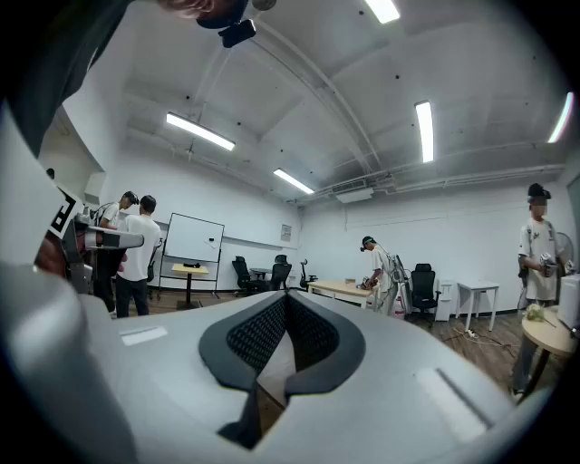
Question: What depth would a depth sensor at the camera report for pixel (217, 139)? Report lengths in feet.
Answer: 6.3 feet

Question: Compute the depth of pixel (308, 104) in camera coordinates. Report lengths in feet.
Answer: 6.1 feet

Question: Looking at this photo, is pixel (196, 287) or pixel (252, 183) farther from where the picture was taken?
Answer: pixel (252, 183)

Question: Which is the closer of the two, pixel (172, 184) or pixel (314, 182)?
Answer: pixel (172, 184)

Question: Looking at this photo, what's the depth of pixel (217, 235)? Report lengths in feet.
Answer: 10.2 feet

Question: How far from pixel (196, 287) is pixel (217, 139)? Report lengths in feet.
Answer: 10.7 feet

